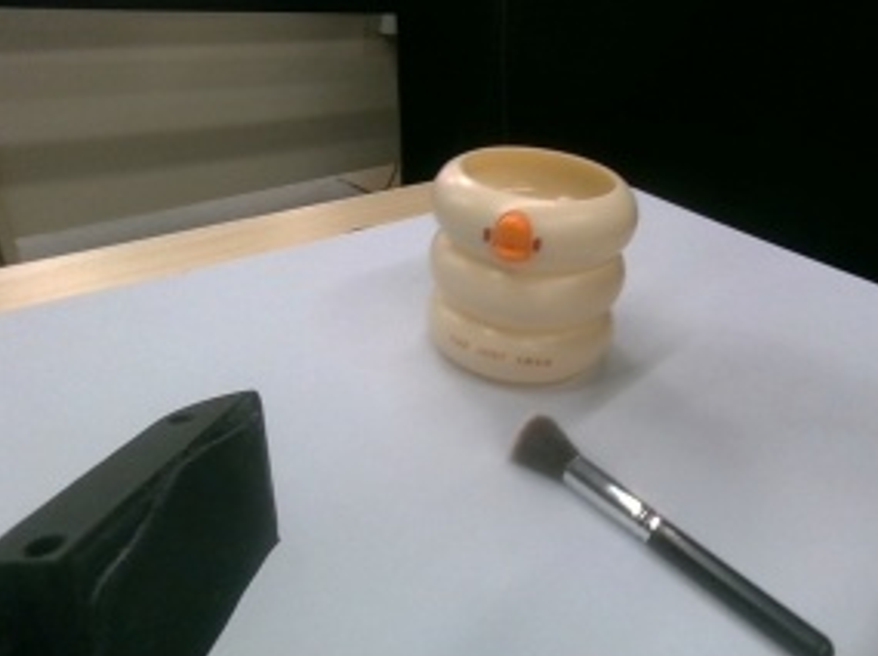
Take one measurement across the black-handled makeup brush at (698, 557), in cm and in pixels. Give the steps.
Actual size ≈ 14.3 cm
Edge pixels: (520, 431), (832, 652)
Apparent size = √((832 − 520)² + (652 − 431)²) = 382 px
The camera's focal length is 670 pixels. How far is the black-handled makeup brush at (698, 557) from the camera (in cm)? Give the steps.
Distance from the camera = focal length × actual size ÷ apparent size = 670 × 14.3 ÷ 382 = 25.1 cm
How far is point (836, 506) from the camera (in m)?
0.299
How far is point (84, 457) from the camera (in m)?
0.268
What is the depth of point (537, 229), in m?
0.292
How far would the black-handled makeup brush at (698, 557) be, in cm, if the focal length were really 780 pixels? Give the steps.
Distance from the camera = focal length × actual size ÷ apparent size = 780 × 14.3 ÷ 382 = 29.2 cm
